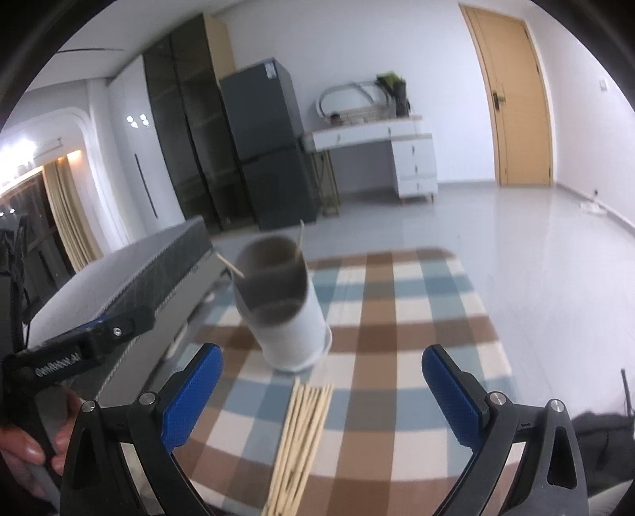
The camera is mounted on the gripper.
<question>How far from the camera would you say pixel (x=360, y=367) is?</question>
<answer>From the viewpoint of this photo, pixel (x=360, y=367) is 33.8 cm away.</answer>
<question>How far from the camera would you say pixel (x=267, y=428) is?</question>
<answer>From the viewpoint of this photo, pixel (x=267, y=428) is 27.6 cm away.</answer>
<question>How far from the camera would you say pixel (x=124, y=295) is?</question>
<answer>From the viewpoint of this photo, pixel (x=124, y=295) is 65.4 cm away.</answer>
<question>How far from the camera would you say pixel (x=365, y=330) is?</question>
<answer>From the viewpoint of this photo, pixel (x=365, y=330) is 39.9 cm away.</answer>
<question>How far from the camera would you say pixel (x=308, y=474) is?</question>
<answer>From the viewpoint of this photo, pixel (x=308, y=474) is 21.2 cm away.</answer>
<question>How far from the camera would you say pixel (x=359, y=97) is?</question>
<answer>From the viewpoint of this photo, pixel (x=359, y=97) is 174.8 cm away.</answer>
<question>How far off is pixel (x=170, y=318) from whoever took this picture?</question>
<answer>The depth of pixel (x=170, y=318) is 86.2 cm.</answer>
